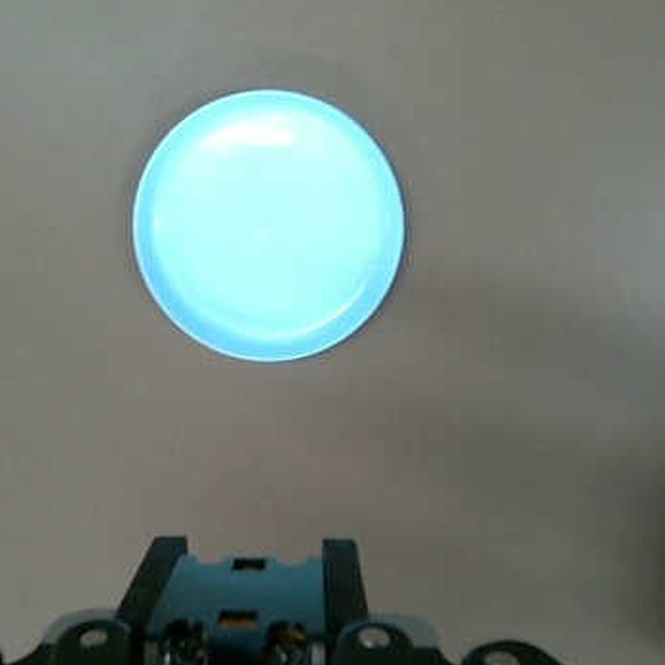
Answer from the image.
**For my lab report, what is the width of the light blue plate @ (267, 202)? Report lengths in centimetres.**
18.7 cm

